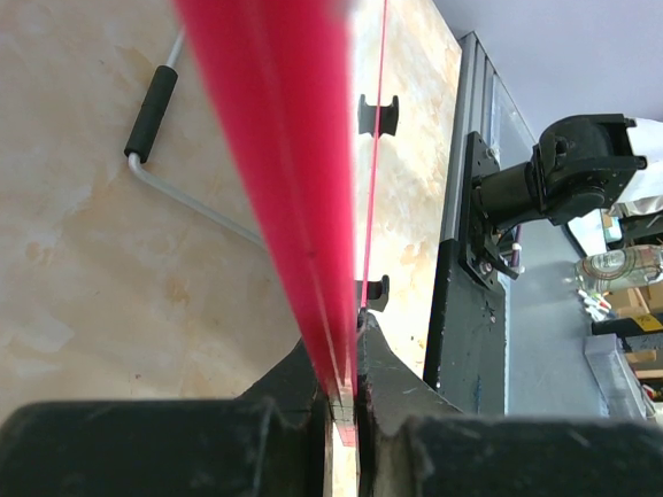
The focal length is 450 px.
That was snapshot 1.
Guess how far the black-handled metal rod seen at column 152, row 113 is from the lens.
About 21.2 cm.
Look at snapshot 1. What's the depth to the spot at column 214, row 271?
About 22.2 cm.
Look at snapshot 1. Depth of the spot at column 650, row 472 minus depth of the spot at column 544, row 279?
About -58.1 cm.
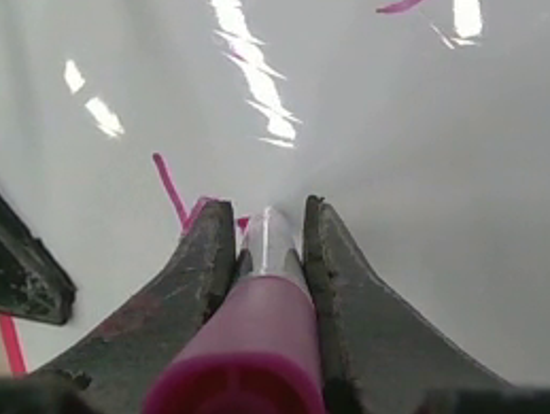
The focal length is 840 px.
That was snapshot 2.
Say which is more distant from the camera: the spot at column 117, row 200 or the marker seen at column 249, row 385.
The spot at column 117, row 200.
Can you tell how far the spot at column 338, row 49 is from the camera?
About 20.0 cm.
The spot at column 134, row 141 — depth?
About 23.7 cm.
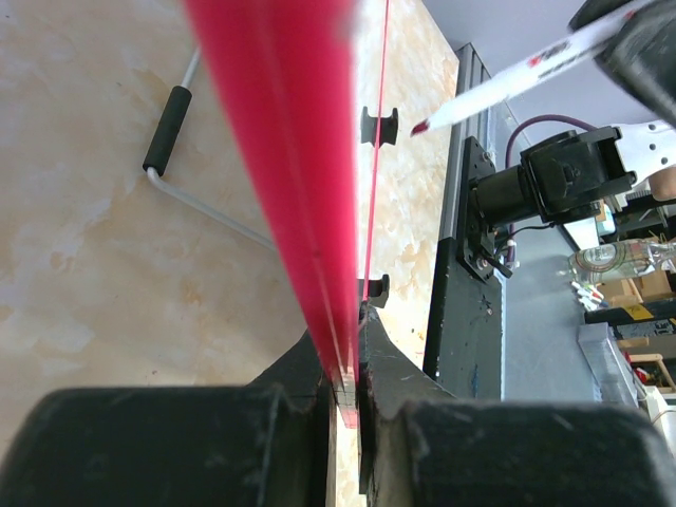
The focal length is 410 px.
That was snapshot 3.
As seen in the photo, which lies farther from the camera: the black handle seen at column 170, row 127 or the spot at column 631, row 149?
The spot at column 631, row 149.
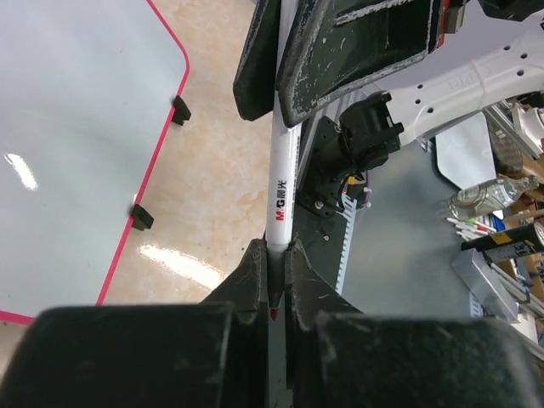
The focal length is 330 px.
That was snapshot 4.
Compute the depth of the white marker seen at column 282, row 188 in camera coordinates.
About 12.1 cm.
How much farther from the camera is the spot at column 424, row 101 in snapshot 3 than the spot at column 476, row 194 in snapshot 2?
26.1 cm.
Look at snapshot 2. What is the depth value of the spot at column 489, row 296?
About 20.4 cm.
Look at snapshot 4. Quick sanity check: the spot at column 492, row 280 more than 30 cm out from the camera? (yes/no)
Yes.
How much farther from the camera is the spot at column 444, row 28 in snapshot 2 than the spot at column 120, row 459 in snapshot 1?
15.5 cm.
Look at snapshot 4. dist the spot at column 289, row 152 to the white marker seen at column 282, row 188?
About 1.3 cm.
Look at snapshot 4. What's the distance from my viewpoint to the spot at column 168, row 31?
About 40.5 cm.
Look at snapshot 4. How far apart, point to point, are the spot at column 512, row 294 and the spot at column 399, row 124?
About 57.8 cm.
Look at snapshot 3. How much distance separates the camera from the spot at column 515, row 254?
About 55.7 cm.
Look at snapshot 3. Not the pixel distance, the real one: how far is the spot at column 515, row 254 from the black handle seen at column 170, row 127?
About 47.8 cm.
